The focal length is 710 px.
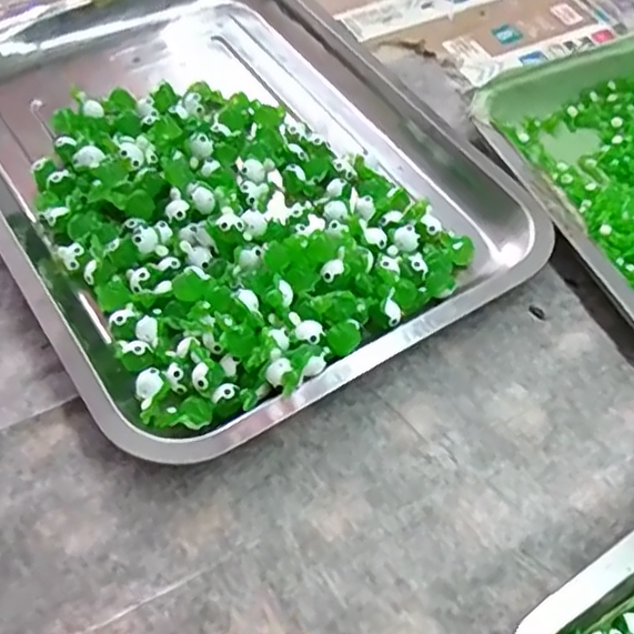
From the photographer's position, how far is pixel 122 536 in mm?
306

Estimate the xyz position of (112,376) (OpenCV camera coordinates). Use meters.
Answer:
(-0.101, 0.030, 0.350)

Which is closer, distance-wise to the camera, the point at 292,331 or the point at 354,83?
the point at 292,331

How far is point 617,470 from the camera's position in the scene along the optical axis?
0.326 metres

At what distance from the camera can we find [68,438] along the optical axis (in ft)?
1.098

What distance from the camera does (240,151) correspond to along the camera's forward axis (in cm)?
43.6

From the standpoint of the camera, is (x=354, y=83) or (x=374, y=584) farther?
(x=354, y=83)

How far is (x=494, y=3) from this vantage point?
558 mm

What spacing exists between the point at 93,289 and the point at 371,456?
16.9cm

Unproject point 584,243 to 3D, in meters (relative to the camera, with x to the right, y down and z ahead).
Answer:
(0.145, -0.039, 0.388)

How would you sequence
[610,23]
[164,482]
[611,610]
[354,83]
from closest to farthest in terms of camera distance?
[611,610]
[164,482]
[354,83]
[610,23]

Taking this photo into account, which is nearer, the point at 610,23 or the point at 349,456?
the point at 349,456

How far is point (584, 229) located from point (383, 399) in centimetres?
15.2

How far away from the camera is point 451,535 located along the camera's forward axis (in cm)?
30.7

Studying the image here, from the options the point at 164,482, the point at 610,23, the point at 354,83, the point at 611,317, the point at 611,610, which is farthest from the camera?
the point at 610,23

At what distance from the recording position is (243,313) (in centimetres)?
34.5

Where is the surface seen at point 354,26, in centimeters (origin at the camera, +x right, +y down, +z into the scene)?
(2.8, -21.1, 53.8)

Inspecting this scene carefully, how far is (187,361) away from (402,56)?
0.296 metres

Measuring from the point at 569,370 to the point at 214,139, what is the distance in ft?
0.794

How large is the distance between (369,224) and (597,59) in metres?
0.216

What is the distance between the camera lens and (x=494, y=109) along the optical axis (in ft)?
1.502

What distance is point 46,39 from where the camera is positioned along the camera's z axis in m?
0.481

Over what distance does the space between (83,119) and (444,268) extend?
0.778ft
